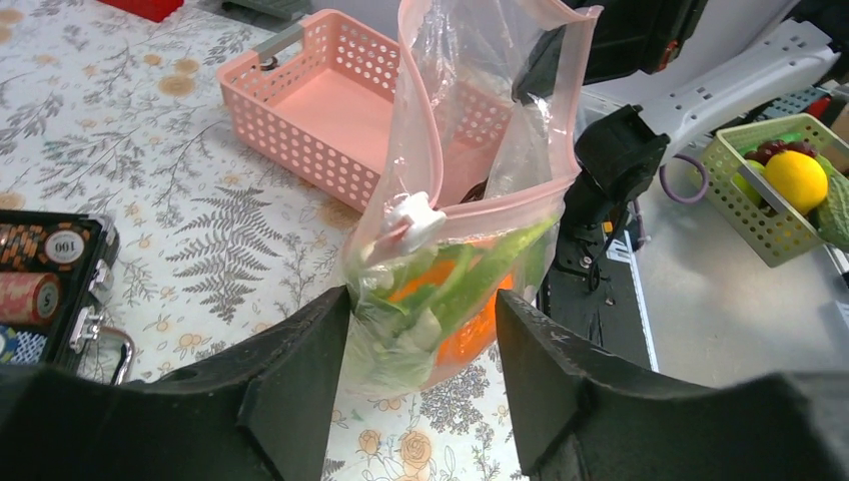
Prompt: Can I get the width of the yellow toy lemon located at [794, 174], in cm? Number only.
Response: 8.2

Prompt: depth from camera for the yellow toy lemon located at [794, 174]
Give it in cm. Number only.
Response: 57.2

